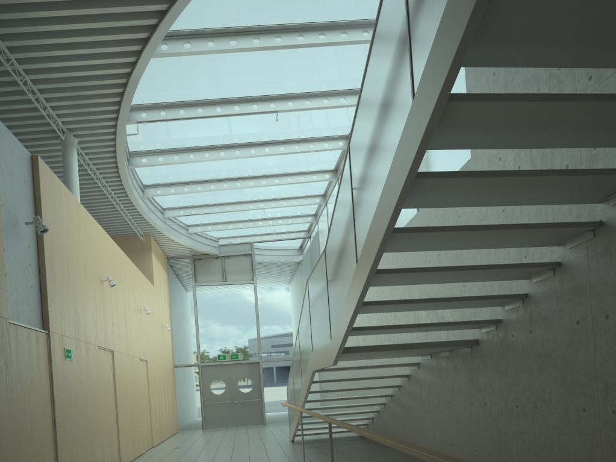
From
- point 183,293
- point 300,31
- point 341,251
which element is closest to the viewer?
point 341,251

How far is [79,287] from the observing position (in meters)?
7.26

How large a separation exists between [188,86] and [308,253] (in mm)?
9526

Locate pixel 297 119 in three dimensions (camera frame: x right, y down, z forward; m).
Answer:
(-0.20, -1.94, 10.38)

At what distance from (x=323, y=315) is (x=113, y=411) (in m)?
4.64

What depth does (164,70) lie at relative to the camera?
8331 millimetres

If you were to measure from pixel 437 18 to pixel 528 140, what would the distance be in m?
0.88

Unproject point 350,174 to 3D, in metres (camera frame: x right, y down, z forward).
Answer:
(0.34, -0.42, 4.37)

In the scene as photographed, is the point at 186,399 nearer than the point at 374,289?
No

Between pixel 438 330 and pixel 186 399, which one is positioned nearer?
pixel 438 330

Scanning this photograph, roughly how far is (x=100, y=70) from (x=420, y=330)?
5.15 meters

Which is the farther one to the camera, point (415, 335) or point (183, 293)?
point (183, 293)

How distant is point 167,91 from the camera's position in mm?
8869

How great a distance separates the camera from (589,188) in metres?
3.40

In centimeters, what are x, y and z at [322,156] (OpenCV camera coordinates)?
(32, -155, 1217)

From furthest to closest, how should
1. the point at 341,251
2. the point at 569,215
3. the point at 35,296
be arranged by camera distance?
the point at 35,296
the point at 341,251
the point at 569,215

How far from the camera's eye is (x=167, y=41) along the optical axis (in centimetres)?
765

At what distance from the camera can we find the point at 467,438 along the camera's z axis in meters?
5.44

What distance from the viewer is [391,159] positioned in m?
3.28

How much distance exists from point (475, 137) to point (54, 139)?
753 cm

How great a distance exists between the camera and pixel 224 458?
847cm

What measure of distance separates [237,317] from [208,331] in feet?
3.53

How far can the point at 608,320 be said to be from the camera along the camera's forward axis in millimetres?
3473
